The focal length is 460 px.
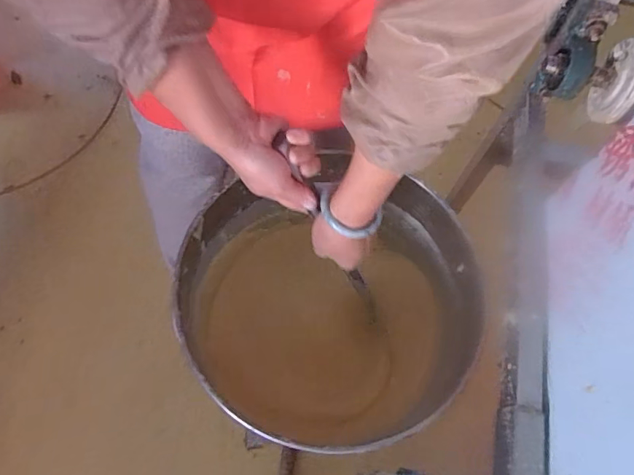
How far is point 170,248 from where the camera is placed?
2.777 feet

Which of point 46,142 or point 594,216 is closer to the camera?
point 594,216

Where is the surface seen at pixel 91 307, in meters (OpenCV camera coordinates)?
(-0.504, 0.157, 1.027)

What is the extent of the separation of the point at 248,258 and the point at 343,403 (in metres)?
0.267

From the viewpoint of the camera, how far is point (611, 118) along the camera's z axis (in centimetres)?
50.2

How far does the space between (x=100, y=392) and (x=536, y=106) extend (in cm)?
95.9

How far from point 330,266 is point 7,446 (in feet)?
2.426

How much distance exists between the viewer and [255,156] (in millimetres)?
425

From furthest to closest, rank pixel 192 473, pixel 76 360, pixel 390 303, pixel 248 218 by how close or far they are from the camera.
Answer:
pixel 76 360 > pixel 192 473 > pixel 390 303 > pixel 248 218

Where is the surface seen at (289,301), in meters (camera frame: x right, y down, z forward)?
(-0.044, 0.102, 0.738)

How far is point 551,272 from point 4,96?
1.309 meters

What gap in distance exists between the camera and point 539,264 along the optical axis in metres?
0.482

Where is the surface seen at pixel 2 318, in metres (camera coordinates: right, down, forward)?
(-0.658, 0.170, 0.961)

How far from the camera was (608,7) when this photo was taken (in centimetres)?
45.9

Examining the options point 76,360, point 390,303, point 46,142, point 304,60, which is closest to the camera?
point 304,60

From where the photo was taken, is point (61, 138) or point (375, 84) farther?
point (61, 138)

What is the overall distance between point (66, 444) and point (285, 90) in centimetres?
82.6

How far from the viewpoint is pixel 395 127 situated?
0.362m

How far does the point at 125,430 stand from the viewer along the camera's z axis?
3.067 feet

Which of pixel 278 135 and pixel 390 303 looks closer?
pixel 278 135

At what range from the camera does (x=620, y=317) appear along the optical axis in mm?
358

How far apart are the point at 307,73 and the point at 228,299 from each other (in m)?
0.353

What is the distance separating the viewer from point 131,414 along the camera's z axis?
3.102 feet
